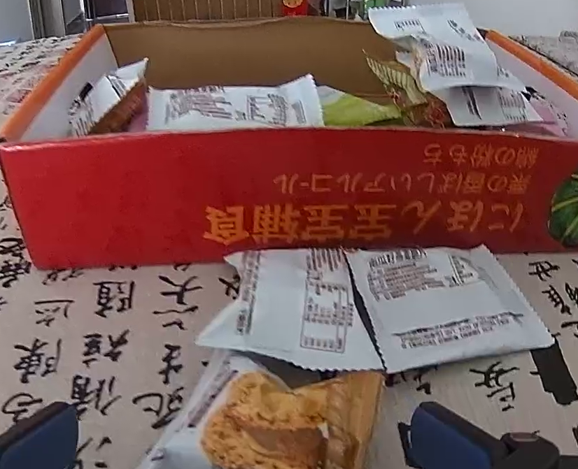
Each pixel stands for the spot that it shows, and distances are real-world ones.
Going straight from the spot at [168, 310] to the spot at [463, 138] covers 14.3cm.
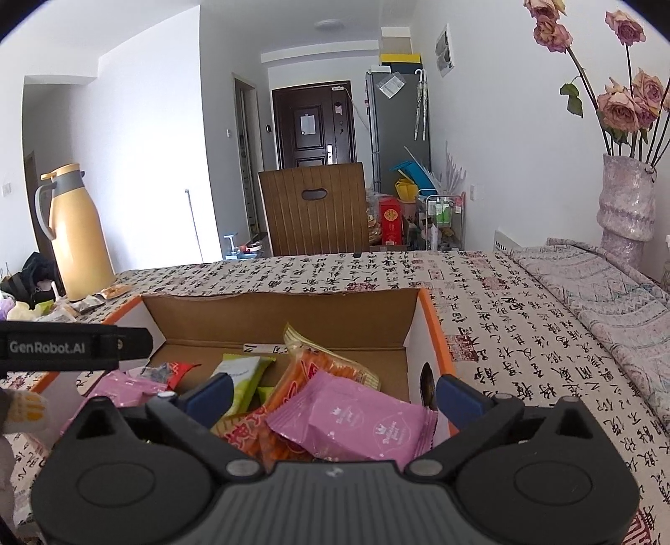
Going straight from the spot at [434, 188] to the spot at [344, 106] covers 263.3cm.
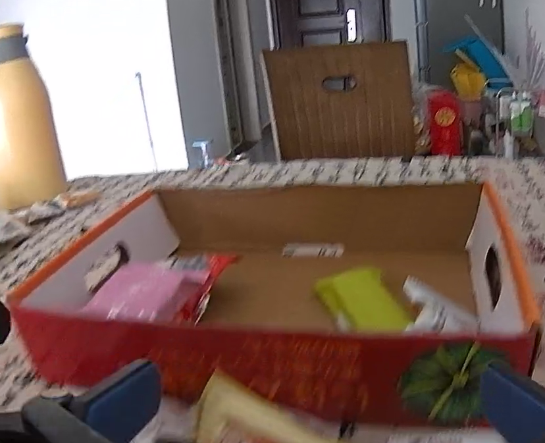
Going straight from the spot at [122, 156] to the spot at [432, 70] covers 203.8cm.
